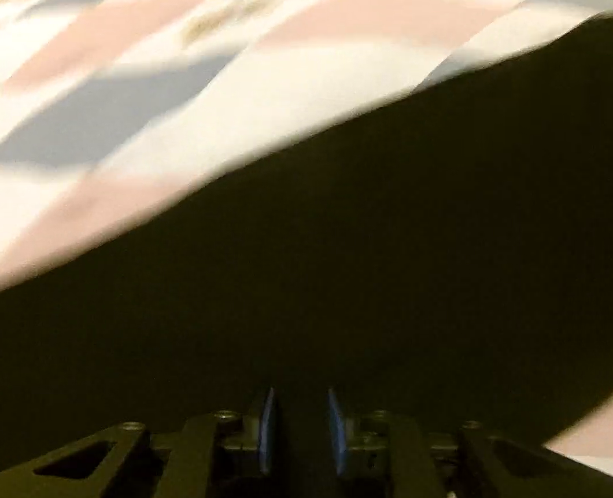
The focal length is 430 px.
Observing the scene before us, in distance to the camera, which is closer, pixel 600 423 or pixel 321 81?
pixel 600 423

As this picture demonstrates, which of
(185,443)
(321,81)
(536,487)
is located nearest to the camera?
(536,487)

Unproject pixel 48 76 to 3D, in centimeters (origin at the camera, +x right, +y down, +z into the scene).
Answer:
(-22.7, -15.9, 31.0)

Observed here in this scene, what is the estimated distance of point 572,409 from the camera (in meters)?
0.148

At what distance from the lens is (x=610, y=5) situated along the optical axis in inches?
11.33

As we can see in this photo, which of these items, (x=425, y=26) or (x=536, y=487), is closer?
(x=536, y=487)

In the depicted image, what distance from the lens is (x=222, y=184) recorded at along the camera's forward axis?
0.214m

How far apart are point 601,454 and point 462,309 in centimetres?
9.5

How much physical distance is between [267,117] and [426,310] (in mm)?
140

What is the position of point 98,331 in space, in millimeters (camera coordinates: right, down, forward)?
(-94, 35, 175)

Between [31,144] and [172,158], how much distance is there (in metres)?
0.130

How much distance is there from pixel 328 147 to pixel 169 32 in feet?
0.659

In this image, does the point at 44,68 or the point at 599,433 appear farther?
the point at 44,68

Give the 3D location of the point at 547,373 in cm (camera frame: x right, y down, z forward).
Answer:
(10.2, 5.0, 15.4)

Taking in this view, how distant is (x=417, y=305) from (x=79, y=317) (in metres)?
0.152

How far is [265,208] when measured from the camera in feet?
0.668

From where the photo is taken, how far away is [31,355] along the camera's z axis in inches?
6.68

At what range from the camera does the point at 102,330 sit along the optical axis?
0.175 meters

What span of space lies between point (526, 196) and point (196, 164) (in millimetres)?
170

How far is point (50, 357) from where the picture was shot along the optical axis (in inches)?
6.65

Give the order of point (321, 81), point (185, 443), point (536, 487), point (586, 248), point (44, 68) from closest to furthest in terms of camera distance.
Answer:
point (536, 487) → point (185, 443) → point (586, 248) → point (321, 81) → point (44, 68)

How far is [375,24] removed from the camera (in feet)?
0.898

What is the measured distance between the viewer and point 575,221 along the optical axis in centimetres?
17.7
